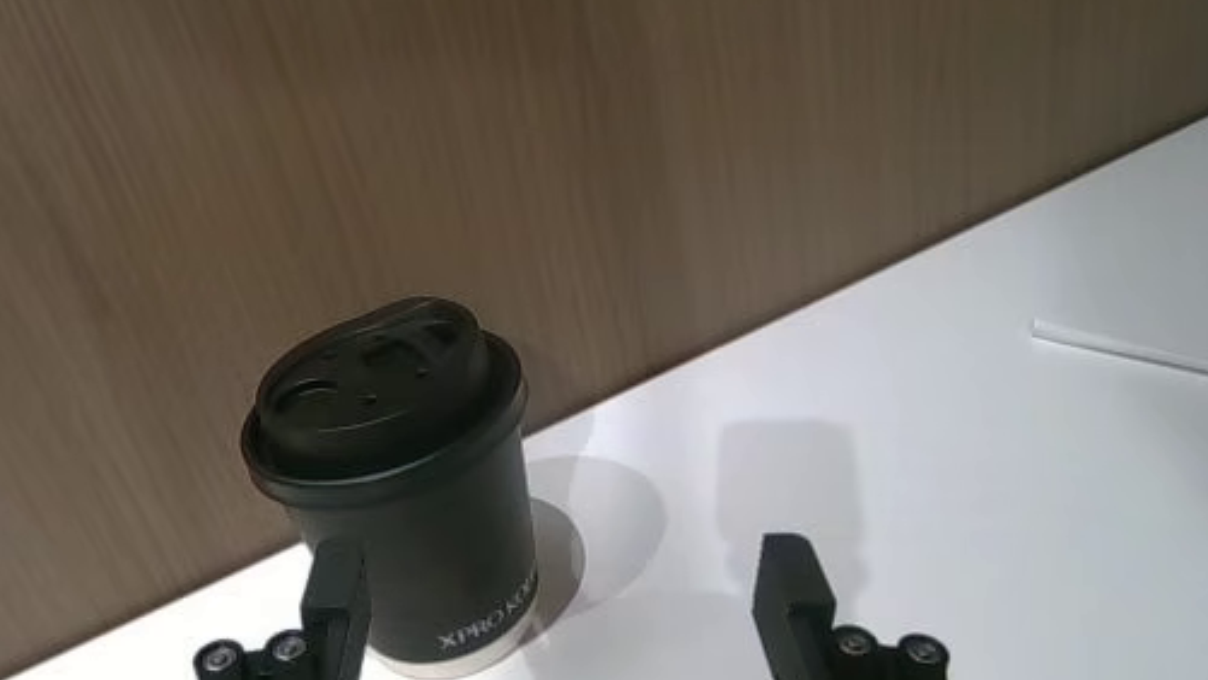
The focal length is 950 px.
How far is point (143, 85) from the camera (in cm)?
31.1
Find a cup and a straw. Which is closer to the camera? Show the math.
Cup: pixel (391, 488), depth ≈ 26.1 cm
Straw: pixel (1170, 355), depth ≈ 38.2 cm
Comparison: 26.1 < 38.2
Closer to the camera: cup
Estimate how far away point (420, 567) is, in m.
0.282
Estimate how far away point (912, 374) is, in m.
0.410
